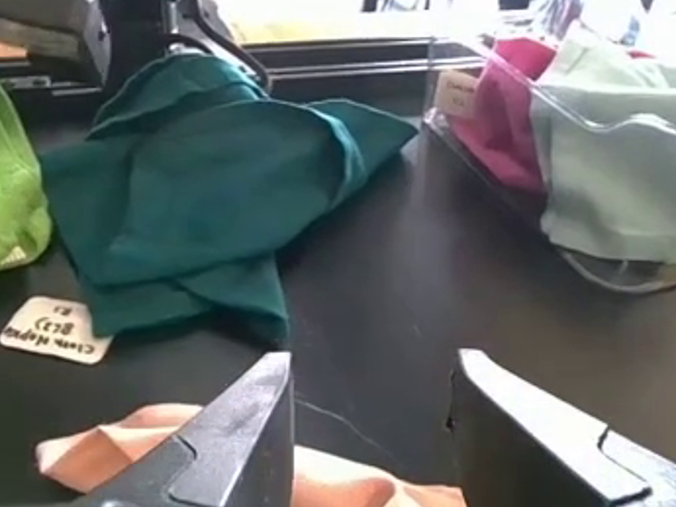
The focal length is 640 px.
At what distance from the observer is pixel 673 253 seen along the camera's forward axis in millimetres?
369

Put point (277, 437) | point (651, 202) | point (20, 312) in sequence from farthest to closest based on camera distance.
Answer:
point (651, 202) → point (20, 312) → point (277, 437)

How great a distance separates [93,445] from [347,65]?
390 mm

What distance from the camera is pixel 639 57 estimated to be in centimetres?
42.1

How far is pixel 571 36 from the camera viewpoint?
425mm

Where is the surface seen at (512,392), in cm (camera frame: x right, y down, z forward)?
(2.4, 1.9, 8.7)

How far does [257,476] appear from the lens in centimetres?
7.2

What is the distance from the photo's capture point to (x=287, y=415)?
3.54 inches

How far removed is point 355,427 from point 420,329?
7.1cm

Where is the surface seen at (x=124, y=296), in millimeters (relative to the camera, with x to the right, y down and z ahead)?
(-103, 21, 304)

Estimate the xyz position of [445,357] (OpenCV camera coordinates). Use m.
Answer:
(0.052, 0.050, 0.310)

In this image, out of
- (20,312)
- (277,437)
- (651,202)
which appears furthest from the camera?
(651,202)

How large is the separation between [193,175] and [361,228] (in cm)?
10.3

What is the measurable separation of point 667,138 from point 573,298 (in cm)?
9.5

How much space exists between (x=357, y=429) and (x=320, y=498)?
3.45 inches

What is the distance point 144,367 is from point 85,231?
93mm

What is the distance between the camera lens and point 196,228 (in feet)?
1.073

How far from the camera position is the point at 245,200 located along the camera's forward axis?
0.343 meters

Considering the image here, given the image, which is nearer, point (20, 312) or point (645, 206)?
point (20, 312)

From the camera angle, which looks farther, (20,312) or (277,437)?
(20,312)

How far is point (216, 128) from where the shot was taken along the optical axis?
0.363 m

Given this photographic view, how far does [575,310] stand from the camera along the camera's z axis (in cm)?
34.9
